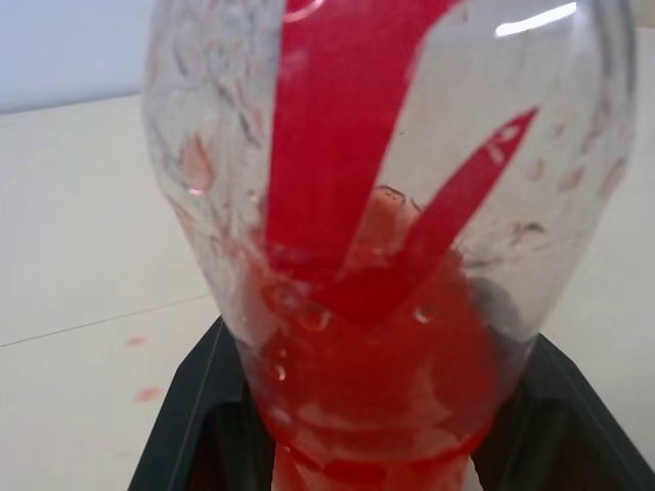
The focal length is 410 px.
**In this picture, how far from the camera is the point at [122, 335] (m)?**
The point at [122, 335] sits about 0.163 metres away.

**The point at [117, 341] or the point at [227, 404]: which one is nearer the camera?**
The point at [227, 404] is nearer.

**Is the point at [122, 324] nearer to the point the photo was taken from than the point at [588, 413]? Answer yes or no.**
No

**Where along the depth axis is the point at [203, 354], counting from the camera (m)?**
Roughly 0.071 metres.

